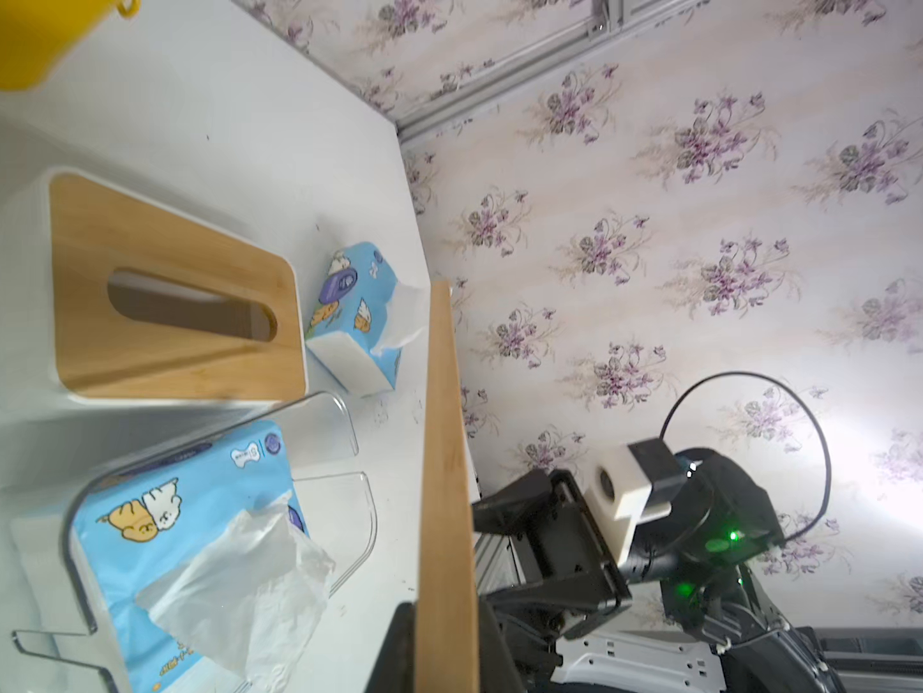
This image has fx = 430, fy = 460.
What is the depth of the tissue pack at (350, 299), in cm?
46.5
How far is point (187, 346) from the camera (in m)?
0.269
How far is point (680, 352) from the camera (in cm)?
77.5
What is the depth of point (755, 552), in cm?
30.1
